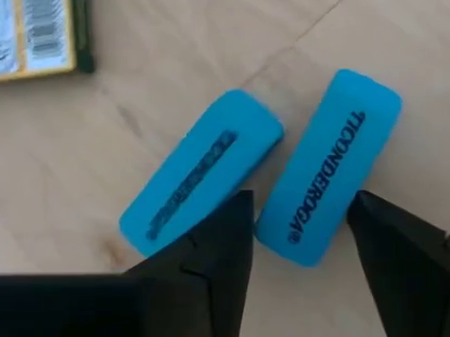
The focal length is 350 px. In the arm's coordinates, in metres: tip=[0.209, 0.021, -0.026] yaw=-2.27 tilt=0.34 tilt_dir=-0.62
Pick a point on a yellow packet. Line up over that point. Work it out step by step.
Yellow packet: pixel (5, 22)
Where the gripper would land: (305, 202)
Offset right in the picture ≈ -0.080 m
Offset up in the picture ≈ 0.052 m
Picture right, in the arm's axes = (cos(yaw), sin(yaw)) = (cos(-2.27), sin(-2.27)) = (-0.644, -0.765)
Picture up, in the arm's axes = (-sin(yaw), cos(yaw)) = (0.765, -0.644)
Move = offset right × picture right + offset up × picture up = -0.080 × (-0.644, -0.765) + 0.052 × (0.765, -0.644) = (0.091, 0.028) m
Goal = tip + move = (0.209, 0.021) + (0.091, 0.028) = (0.300, 0.049) m
Length of the move = √(0.091² + 0.028²) = 0.095 m
Lined up before the move (within 0.02 m)? 0.095 ≥ 0.02, so no
